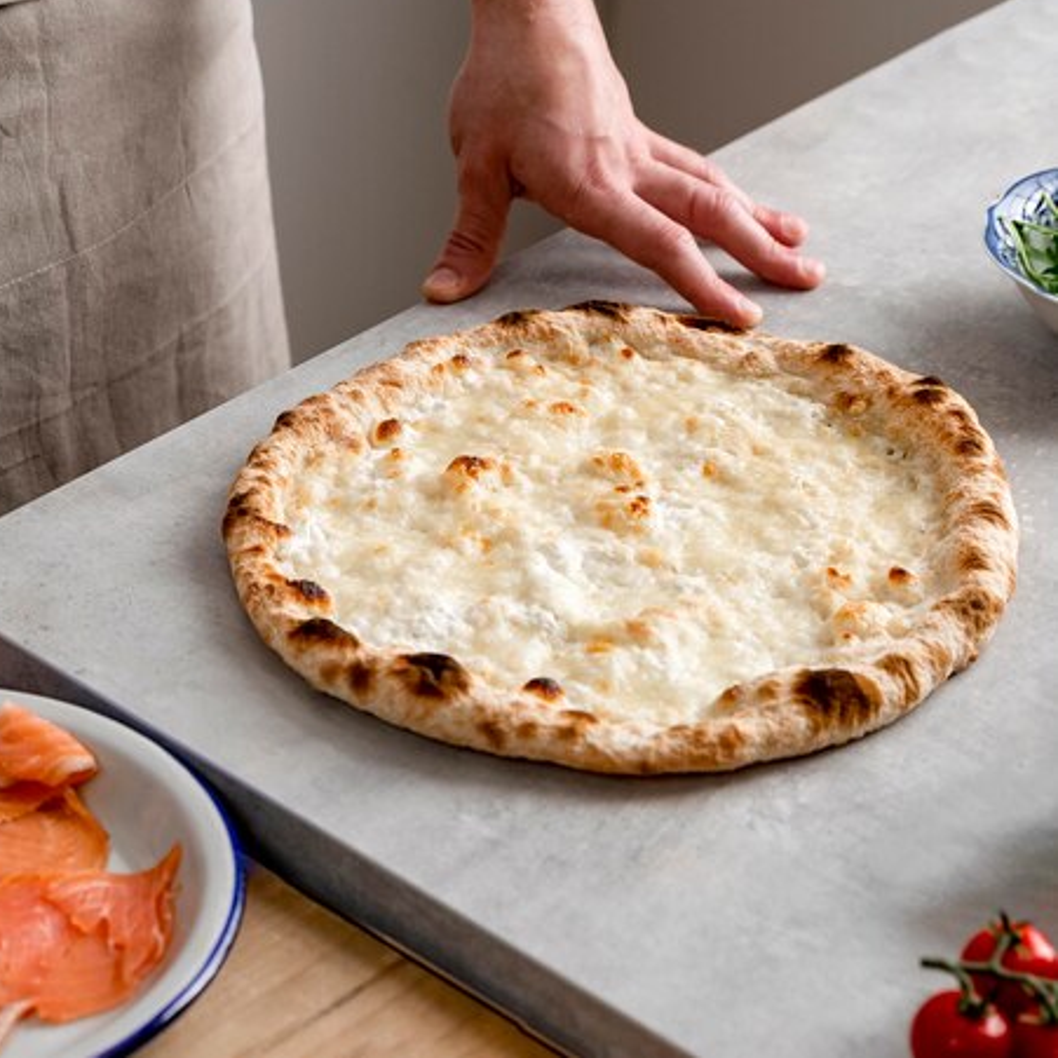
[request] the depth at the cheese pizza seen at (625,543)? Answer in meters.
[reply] 1.23 m
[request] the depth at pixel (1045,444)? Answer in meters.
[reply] 1.31 m
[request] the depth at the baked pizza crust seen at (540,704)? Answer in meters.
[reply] 1.13 m
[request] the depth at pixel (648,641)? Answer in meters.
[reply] 1.16 m
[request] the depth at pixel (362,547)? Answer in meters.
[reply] 1.23 m
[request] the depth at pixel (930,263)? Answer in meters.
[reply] 1.45 m
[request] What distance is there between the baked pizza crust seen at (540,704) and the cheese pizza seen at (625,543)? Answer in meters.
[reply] 0.12 m
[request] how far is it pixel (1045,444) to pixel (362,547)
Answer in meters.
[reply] 0.30 m
